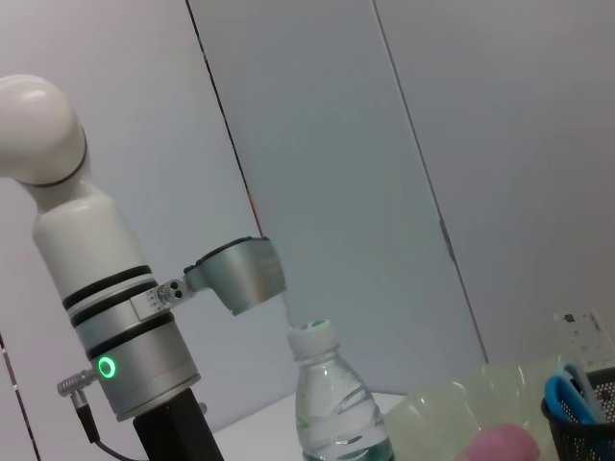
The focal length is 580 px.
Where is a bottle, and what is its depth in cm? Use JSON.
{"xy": [340, 426], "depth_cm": 37.5}
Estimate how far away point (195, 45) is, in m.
0.943
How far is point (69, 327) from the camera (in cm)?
79.1
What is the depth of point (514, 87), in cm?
51.8
